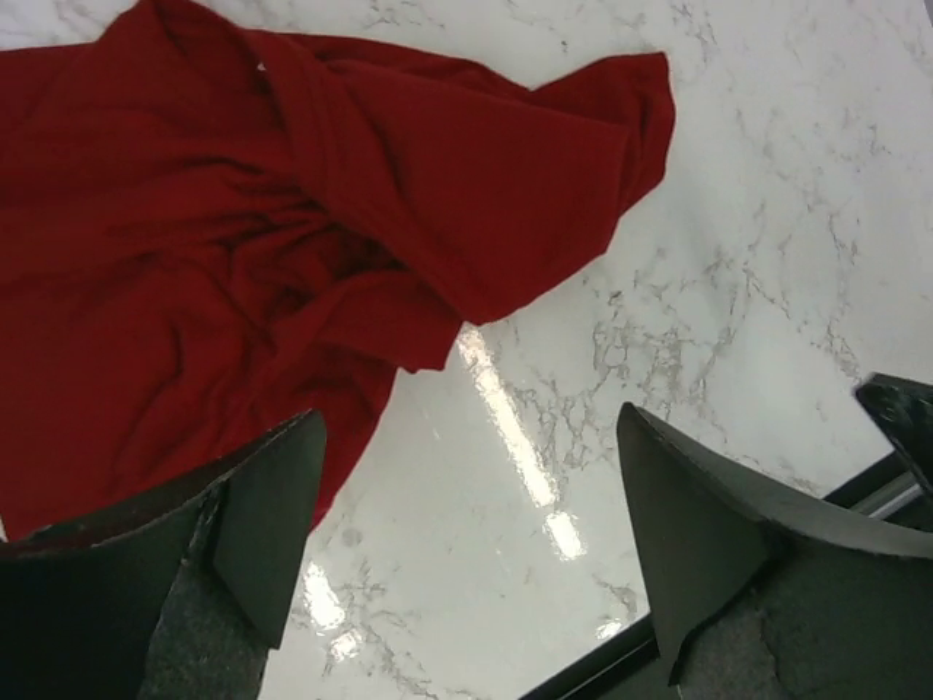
- fingertips to the red cloth at [257, 222]: 243 mm
